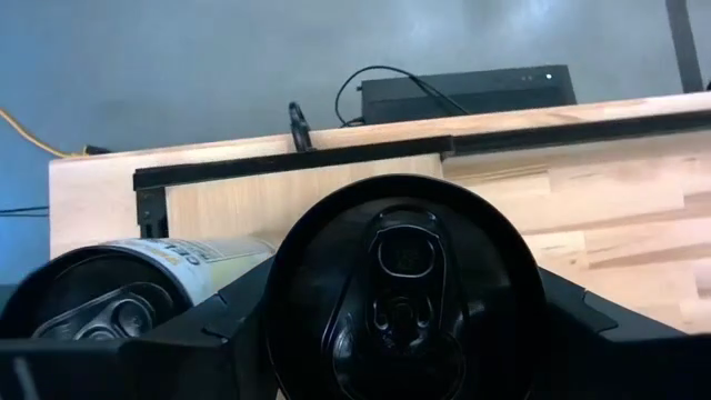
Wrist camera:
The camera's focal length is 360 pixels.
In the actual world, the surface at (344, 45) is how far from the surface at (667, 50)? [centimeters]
approx 120.0 cm

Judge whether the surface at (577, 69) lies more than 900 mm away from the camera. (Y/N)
Y

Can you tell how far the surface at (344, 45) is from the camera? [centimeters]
Looks like 133.3 cm.

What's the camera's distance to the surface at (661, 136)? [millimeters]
About 404 mm.

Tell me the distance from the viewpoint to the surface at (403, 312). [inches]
Roughly 2.7 in.

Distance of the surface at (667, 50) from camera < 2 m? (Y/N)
Y

